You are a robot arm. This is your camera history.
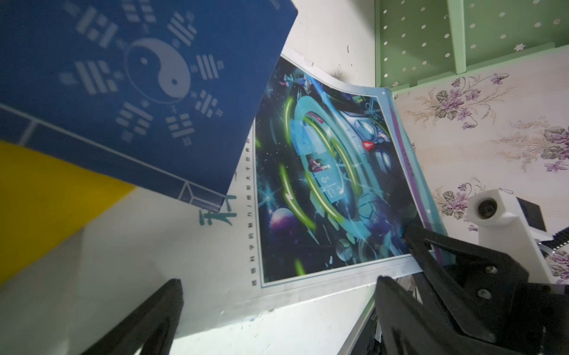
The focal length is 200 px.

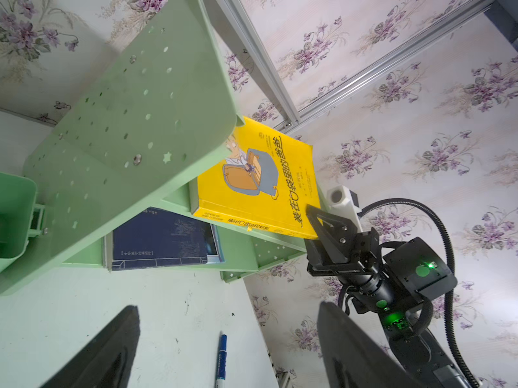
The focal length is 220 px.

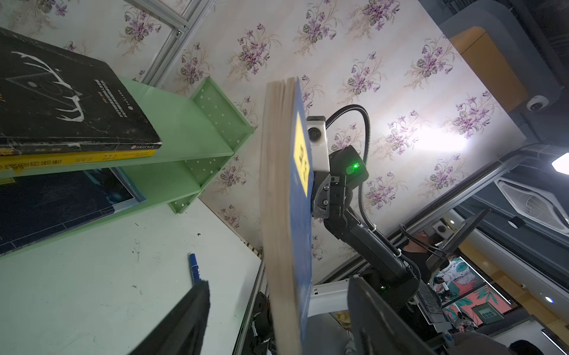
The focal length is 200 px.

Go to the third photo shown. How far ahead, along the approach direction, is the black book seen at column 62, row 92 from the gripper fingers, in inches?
7.0 inches
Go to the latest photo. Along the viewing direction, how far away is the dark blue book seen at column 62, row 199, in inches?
12.0 inches
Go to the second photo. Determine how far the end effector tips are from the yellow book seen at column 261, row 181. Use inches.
6.9 inches
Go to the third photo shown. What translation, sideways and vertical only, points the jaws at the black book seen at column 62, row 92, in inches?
Left 9.5 inches, then up 2.6 inches
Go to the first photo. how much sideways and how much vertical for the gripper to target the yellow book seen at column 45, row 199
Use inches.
Left 3.3 inches, then up 1.9 inches
